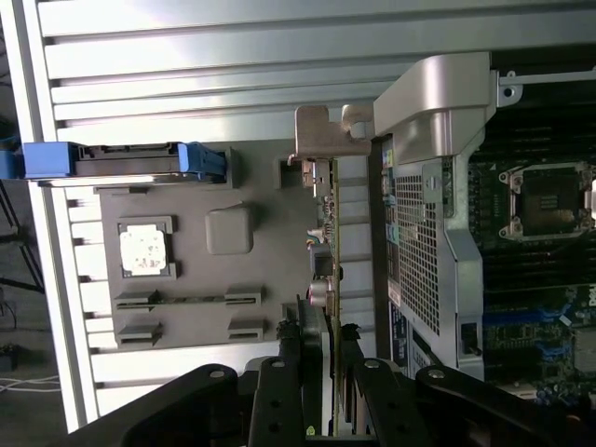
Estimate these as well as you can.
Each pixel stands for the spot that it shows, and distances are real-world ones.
measured distance the point at [561, 210] to the point at [33, 273]: 144.3 cm
larger camera distance the point at [457, 170] or the point at [33, 273]: the point at [33, 273]
estimated depth of the point at [561, 210]: 36.5 cm
Euclidean distance the point at [457, 170] to the point at [463, 103]: 4.1 cm
Euclidean distance the point at [269, 130] to the point at [402, 429]: 33.1 cm
the point at [402, 429] distance to camera: 7.7 cm
the point at [463, 103] depth from viewpoint: 20.6 cm
